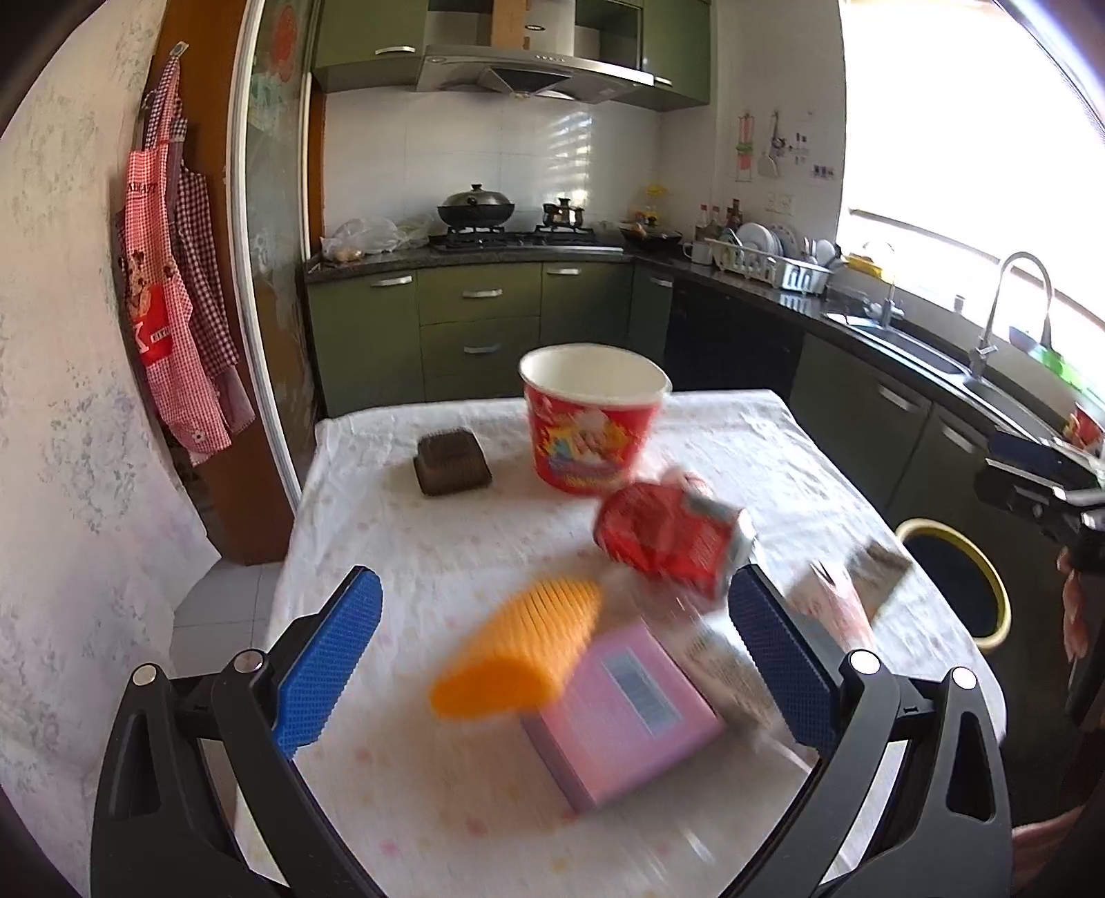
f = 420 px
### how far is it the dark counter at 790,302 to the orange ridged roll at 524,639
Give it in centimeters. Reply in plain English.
The dark counter and the orange ridged roll sit about 121.5cm from each other.

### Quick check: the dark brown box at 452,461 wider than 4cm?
yes

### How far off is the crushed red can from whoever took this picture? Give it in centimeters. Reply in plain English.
The range from the camera to the crushed red can is 27.6cm.

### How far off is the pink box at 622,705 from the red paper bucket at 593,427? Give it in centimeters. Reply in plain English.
In the real scene, the red paper bucket and the pink box at 622,705 are separated by 22.4cm, point to point.

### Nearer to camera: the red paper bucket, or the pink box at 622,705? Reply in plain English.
From the camera's viewpoint, the closer of the red paper bucket and the pink box at 622,705 is the pink box.

